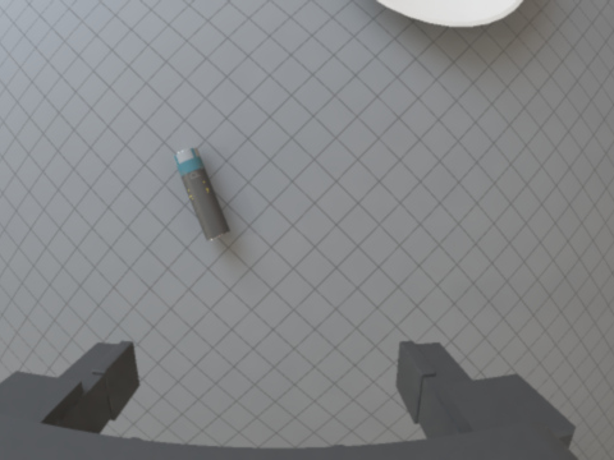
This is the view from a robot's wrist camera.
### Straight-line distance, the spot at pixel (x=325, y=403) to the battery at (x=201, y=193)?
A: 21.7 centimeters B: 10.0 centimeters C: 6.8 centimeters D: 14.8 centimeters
D: 14.8 centimeters

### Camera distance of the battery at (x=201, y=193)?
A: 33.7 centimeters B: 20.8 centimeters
B: 20.8 centimeters

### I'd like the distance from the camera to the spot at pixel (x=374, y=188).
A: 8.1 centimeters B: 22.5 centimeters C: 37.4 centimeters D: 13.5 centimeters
B: 22.5 centimeters

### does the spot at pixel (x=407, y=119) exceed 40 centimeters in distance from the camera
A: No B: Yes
A: No

